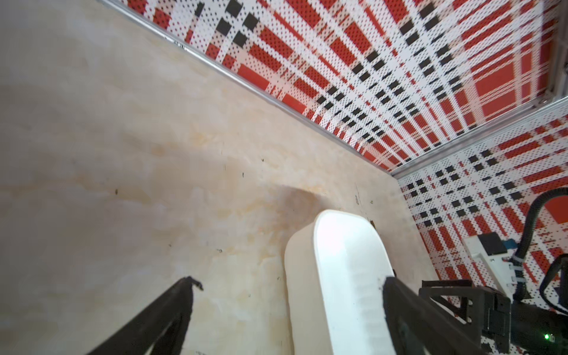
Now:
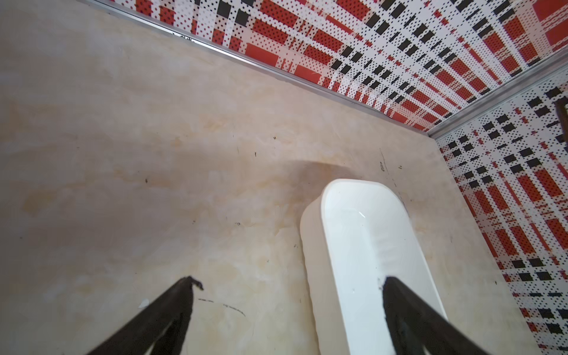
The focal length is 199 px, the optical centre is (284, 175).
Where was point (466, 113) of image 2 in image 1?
[423, 160]
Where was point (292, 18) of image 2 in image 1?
[288, 51]
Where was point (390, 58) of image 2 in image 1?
[368, 103]
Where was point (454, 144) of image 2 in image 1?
[412, 185]
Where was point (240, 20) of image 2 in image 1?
[237, 41]
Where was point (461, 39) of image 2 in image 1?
[423, 98]
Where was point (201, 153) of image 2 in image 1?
[185, 167]
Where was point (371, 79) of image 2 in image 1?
[349, 118]
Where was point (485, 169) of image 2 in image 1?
[436, 211]
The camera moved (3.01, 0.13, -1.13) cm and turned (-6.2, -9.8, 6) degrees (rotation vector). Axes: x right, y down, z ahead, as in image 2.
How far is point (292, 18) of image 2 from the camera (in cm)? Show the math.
In image 1: (288, 51)
Lens distortion: small, but non-square pixels can throw off triangulation
Depth by eye ≈ 35.1 cm
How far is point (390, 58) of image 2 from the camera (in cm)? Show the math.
In image 1: (368, 103)
Lens distortion: small, but non-square pixels can throw off triangulation
Depth by eye ≈ 45.0 cm
